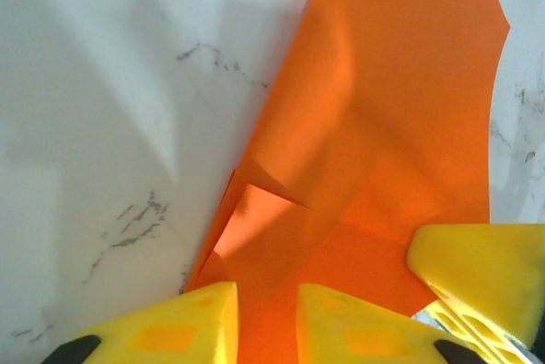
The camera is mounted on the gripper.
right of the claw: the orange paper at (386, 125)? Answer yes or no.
Yes

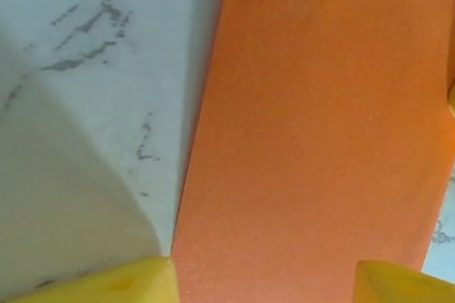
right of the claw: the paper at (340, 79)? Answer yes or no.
Yes

